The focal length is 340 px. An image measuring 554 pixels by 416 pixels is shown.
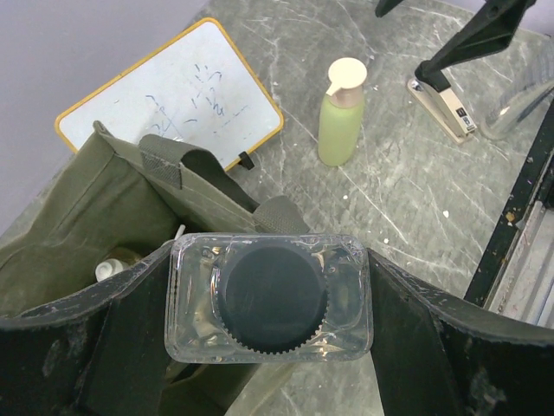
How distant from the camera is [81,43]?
55.4cm

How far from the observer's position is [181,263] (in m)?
0.119

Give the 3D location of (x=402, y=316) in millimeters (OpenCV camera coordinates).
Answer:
(35, 30, 94)

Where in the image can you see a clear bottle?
[270, 296]

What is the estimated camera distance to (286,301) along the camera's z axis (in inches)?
3.96

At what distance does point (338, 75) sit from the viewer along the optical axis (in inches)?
16.69

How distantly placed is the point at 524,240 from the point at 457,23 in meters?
0.445

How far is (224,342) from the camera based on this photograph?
4.34 inches

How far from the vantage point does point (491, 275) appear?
50.6 cm

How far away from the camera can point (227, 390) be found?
468mm

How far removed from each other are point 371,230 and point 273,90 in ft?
1.066

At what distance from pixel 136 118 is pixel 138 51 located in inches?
8.95

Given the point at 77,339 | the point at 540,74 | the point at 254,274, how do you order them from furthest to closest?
the point at 540,74 → the point at 254,274 → the point at 77,339

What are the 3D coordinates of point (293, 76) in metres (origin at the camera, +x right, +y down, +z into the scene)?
(0.035, -0.259, 0.656)

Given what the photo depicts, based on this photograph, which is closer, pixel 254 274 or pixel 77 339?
pixel 77 339

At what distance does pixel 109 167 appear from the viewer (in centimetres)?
31.4

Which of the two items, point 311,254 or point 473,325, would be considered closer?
point 473,325

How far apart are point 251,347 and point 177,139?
49.0cm
